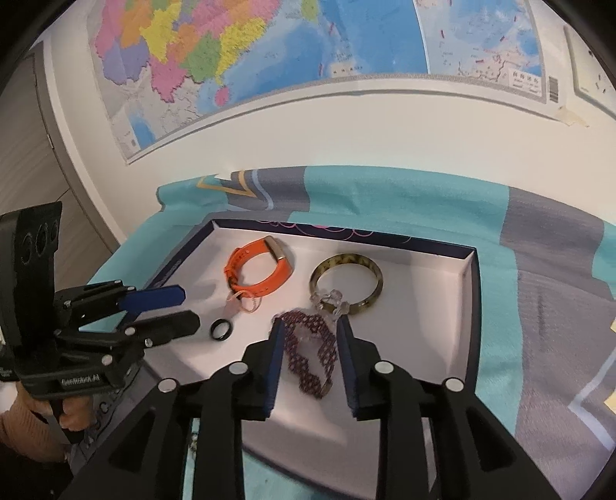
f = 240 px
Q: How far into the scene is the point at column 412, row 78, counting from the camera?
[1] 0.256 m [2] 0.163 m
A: [2]
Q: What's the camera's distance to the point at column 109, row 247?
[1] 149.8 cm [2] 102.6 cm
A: [2]
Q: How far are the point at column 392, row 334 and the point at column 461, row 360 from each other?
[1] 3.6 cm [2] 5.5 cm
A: [2]
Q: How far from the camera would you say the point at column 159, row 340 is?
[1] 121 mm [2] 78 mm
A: [1]
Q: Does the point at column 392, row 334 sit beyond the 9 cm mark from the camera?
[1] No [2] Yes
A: [2]
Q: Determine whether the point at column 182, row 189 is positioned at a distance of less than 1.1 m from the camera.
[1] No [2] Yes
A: [2]
